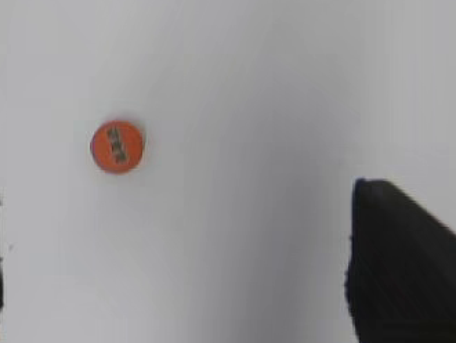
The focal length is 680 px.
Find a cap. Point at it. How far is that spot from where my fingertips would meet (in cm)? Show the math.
Where the fingertips would meet: at (180, 237), depth ≈ 12.1 cm
Cap: at (116, 145), depth ≈ 37.4 cm
Ahead = object depth − fingertip depth = 37.4 − 12.1 = 25.3 cm
Right of the fingertips ≈ -3.8 cm
Down from the fingertips ≈ 0.3 cm
Straight-line distance = √(ahead² + right² + down²) = √(25.3² + (-3.8)² + 0.3²) = 25.6 cm
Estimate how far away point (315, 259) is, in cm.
37.7
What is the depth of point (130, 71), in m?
0.40
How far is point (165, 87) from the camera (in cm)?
39.5
